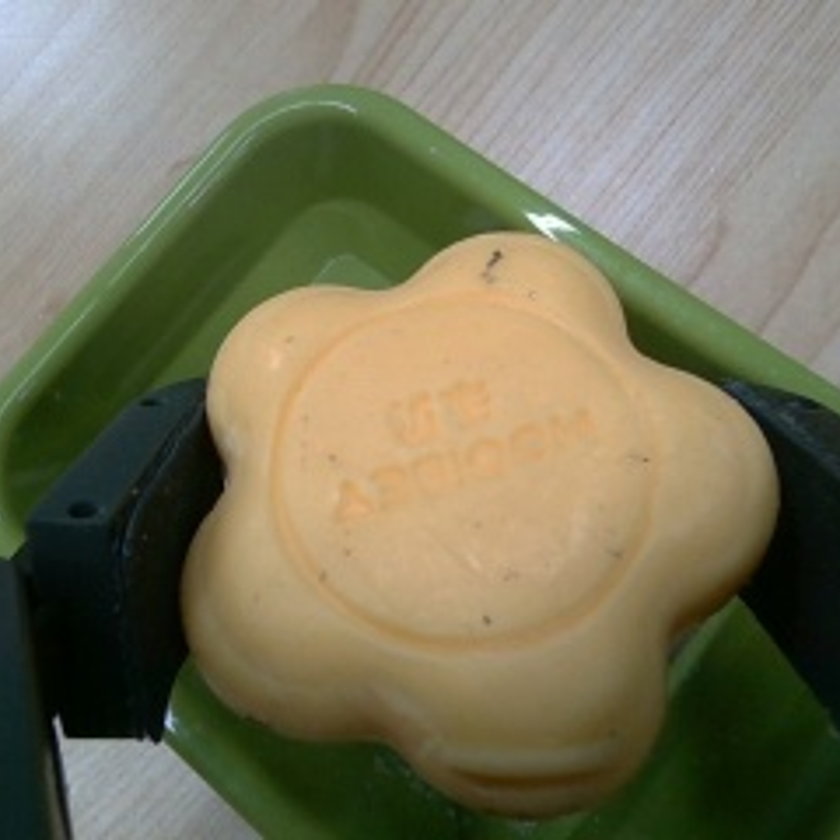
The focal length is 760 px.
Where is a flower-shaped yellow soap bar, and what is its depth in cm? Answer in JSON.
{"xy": [495, 516], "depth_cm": 5.6}
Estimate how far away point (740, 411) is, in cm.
6.6
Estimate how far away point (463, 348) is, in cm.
6.2
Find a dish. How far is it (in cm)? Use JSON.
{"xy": [334, 187], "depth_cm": 11.4}
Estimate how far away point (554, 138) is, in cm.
14.5
